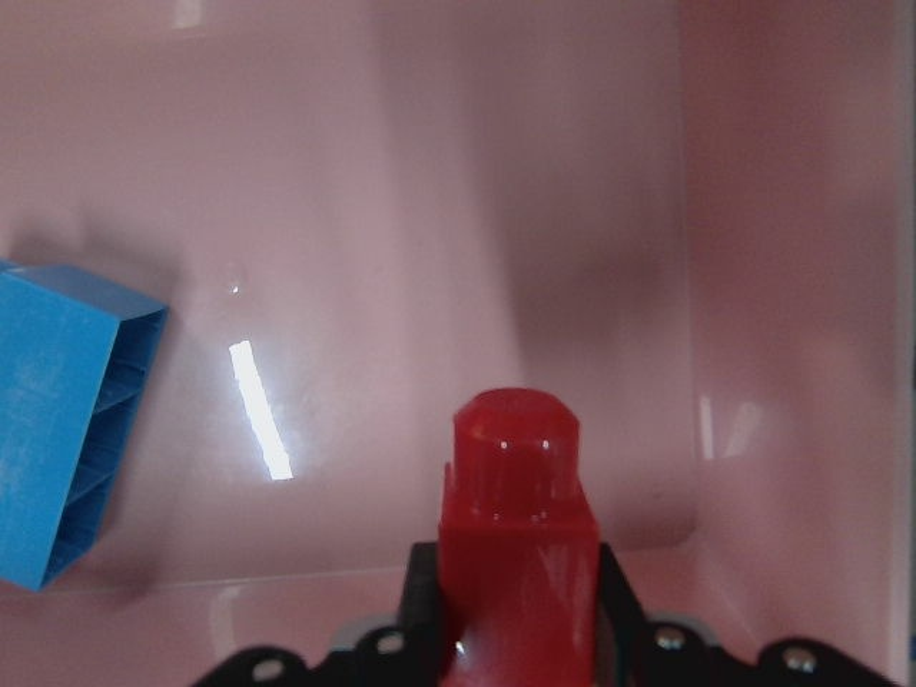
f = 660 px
- Is the blue block at 78,332 less than 300mm from the gripper's fingertips? Write 1 for yes and 0 for no.
- 1
- From the tips of the fingers, how far is it to the red block at 517,528? Answer in mm.
- Something like 38mm.
